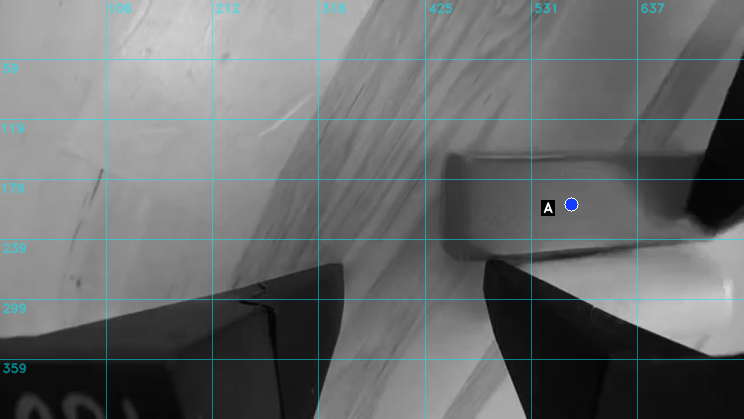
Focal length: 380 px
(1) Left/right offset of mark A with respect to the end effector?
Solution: right 4.5 centimetres
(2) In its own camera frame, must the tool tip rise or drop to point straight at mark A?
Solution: up
